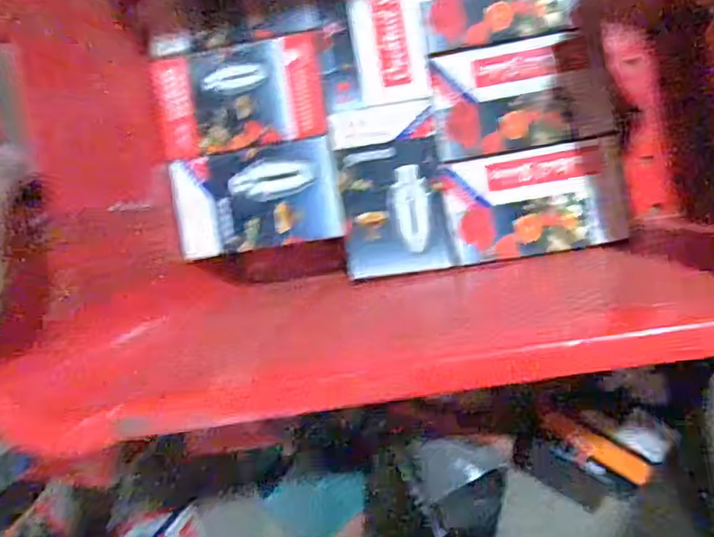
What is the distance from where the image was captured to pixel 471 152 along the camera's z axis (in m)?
0.480

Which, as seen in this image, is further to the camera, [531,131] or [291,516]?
[291,516]

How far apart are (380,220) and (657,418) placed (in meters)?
0.278

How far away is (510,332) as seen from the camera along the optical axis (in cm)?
50.1

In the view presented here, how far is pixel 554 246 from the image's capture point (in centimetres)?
47.9

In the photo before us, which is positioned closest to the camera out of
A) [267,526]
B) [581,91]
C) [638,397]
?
[581,91]

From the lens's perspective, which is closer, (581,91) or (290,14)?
(581,91)

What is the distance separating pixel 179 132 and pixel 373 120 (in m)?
0.166

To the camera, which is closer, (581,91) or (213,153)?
(581,91)

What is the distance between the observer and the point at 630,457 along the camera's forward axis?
19.63 inches

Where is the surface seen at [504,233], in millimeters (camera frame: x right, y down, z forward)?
(120, -28, 485)

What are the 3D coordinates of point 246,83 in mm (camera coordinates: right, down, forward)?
(-93, -156, 504)

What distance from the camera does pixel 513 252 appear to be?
1.597 ft

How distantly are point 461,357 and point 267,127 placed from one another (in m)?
0.252

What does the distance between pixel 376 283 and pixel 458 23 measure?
22.5cm

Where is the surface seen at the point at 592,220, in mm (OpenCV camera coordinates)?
(188, -38, 470)

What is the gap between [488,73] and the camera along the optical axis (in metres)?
0.464

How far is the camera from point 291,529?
2.393ft

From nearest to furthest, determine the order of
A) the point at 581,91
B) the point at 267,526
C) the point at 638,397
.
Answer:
the point at 581,91 → the point at 638,397 → the point at 267,526

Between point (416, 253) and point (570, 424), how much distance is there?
0.193m

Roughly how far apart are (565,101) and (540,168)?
0.055 m

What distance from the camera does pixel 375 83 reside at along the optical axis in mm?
484

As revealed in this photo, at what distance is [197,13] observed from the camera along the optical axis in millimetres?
487
